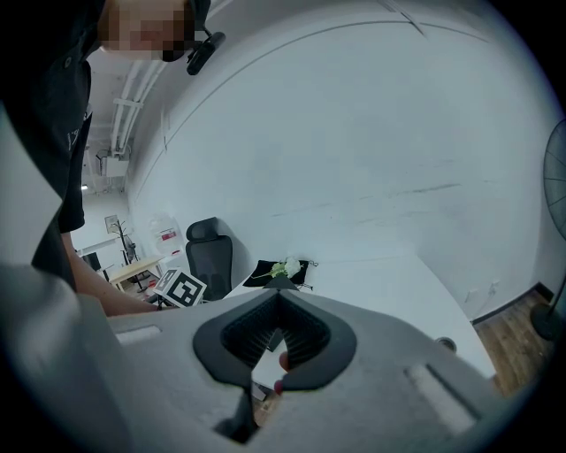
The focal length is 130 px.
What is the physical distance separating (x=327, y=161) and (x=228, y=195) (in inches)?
25.76

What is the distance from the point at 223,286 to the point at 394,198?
118.6 centimetres

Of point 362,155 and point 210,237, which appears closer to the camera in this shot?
point 362,155

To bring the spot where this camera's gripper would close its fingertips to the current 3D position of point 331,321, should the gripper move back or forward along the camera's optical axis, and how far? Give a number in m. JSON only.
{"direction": "back", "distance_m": 0.046}

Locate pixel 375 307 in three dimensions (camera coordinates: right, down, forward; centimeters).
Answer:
(30.1, 26.4, 33.1)

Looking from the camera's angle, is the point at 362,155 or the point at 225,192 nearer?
the point at 362,155

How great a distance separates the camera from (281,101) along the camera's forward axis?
1.872 ft

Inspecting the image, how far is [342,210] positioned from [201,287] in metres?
0.617

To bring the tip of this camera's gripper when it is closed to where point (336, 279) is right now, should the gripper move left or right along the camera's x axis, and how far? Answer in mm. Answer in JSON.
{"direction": "right", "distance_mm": 253}

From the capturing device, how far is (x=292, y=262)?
64.1cm

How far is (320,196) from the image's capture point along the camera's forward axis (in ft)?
2.069

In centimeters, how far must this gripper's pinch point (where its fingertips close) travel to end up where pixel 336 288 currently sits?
48.5

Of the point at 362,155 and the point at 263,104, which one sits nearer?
the point at 362,155

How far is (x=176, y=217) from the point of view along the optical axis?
1287 mm

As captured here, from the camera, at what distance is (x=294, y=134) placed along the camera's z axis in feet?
1.962

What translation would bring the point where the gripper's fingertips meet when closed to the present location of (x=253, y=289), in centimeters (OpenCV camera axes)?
(-12.6, 26.9, 50.7)

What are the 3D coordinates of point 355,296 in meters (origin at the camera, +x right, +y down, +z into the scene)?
(0.266, 0.258, 0.407)

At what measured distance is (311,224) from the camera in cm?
68.3

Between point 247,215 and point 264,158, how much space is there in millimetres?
363

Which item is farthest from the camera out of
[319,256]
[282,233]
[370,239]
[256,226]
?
[256,226]

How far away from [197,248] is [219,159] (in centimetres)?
71.2

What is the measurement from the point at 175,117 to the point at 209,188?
102.4 cm

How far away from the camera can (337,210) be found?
61.2 cm

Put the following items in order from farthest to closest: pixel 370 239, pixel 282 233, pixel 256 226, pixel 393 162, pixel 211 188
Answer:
1. pixel 211 188
2. pixel 256 226
3. pixel 282 233
4. pixel 370 239
5. pixel 393 162

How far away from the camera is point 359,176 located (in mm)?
532

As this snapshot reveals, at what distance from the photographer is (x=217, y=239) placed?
3.016 ft

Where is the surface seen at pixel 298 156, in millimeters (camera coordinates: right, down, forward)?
(90, -339, 623)
